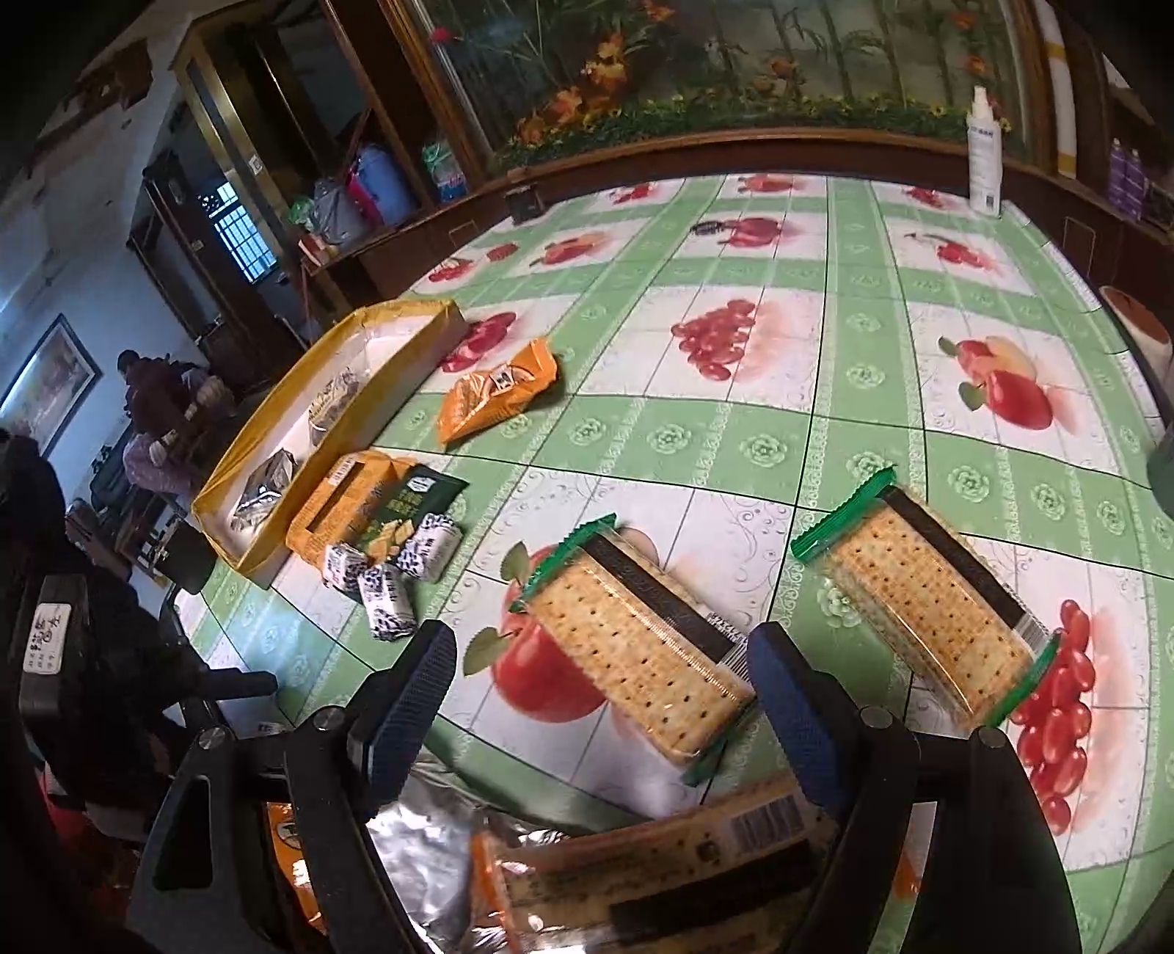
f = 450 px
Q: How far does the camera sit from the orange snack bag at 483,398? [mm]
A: 279 mm or so.
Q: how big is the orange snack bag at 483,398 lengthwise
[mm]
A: That's around 88 mm.
